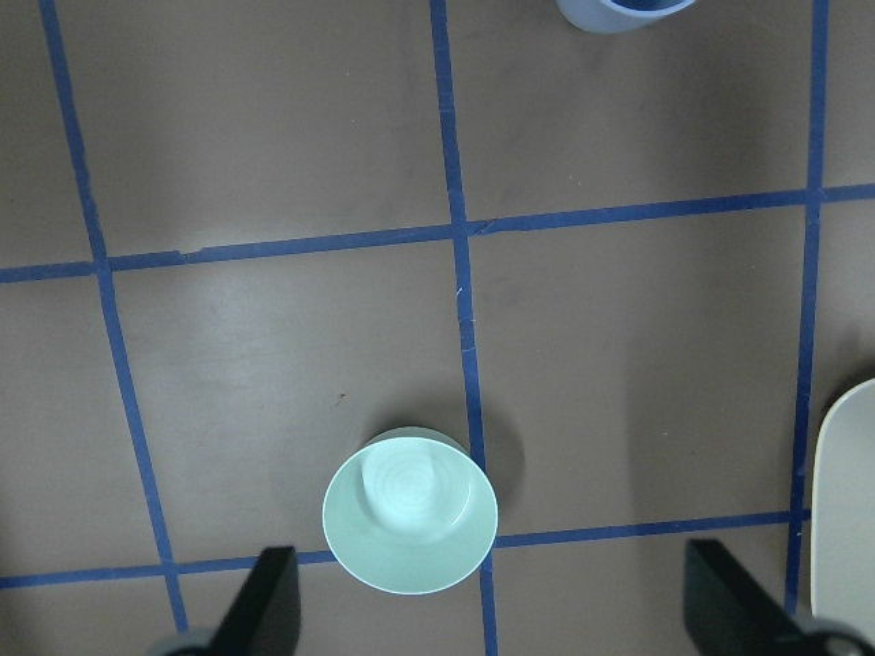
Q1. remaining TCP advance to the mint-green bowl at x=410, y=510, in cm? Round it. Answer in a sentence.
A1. Along where the gripper points, the separation between its tips and the mint-green bowl at x=410, y=510 is 31cm.

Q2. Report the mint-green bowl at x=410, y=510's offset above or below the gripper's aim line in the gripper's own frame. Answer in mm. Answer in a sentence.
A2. The up/down offset of the mint-green bowl at x=410, y=510 from the tool axis, in the gripper's frame, is 113mm down.

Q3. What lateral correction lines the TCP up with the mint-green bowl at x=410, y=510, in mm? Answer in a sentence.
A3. I need to move sideways to line up with the mint-green bowl at x=410, y=510, and the move is 35mm to the left.

